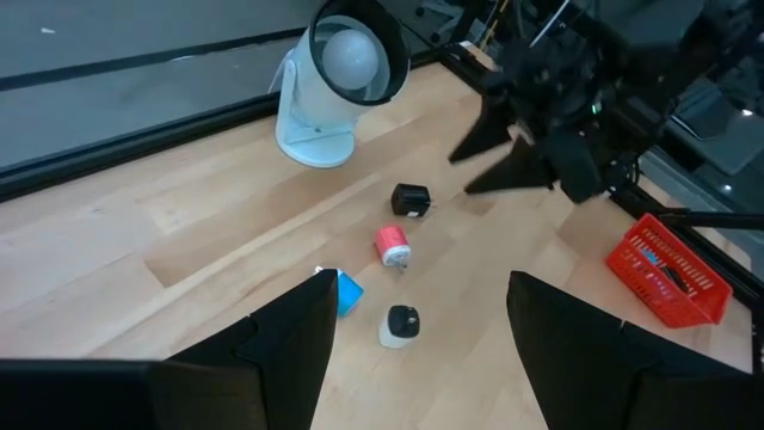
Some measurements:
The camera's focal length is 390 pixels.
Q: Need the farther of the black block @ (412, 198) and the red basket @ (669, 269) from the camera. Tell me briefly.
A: The red basket, by depth.
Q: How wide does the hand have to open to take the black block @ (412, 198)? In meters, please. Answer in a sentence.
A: It measures about 0.049 m.
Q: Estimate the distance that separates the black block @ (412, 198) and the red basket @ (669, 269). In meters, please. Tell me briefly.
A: roughly 0.432 m
